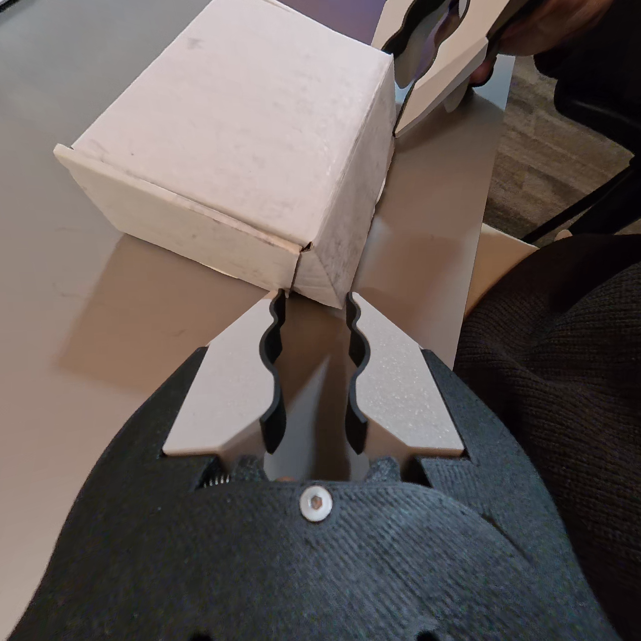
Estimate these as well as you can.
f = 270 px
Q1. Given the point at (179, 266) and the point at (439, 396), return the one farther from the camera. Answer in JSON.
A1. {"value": "point at (179, 266)"}

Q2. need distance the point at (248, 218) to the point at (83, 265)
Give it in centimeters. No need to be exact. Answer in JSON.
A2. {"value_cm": 11}

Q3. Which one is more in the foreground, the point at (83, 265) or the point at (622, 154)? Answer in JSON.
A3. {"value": "point at (83, 265)"}

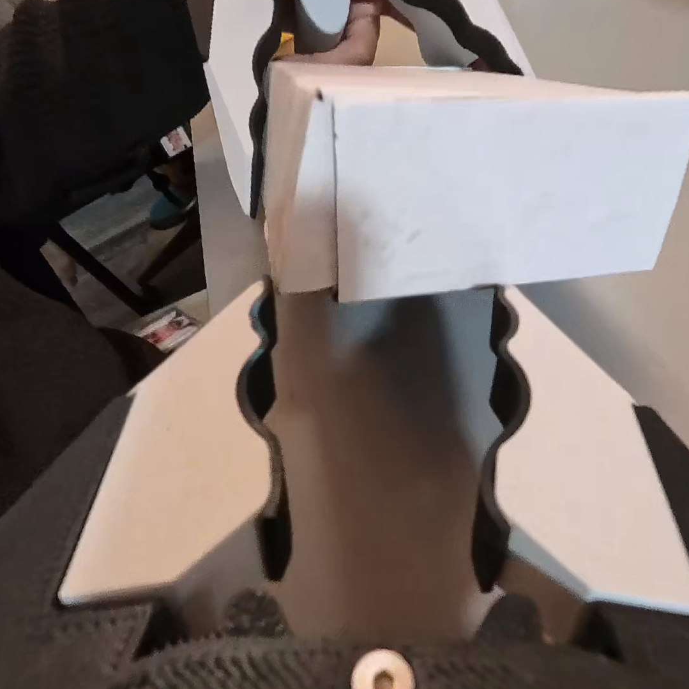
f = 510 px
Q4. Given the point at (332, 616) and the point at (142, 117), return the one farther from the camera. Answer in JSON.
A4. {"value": "point at (142, 117)"}

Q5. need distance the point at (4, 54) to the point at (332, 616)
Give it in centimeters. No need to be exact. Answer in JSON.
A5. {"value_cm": 40}

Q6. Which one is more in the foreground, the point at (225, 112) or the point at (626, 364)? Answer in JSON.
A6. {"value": "point at (626, 364)"}

